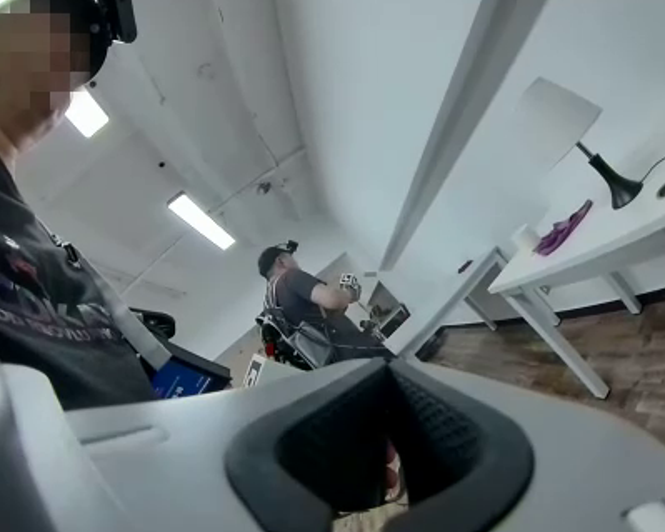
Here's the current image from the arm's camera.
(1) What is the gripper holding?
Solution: Nothing
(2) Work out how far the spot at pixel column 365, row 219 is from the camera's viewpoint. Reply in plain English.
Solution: 287 cm from the camera.
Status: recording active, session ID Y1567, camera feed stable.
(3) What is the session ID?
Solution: Y1567
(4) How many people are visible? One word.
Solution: Two
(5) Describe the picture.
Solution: A tilted wrist-camera view of a white room shows a gripper in front, two people wearing head-mounted gear, and a white table with a lamp and a purple item on it.
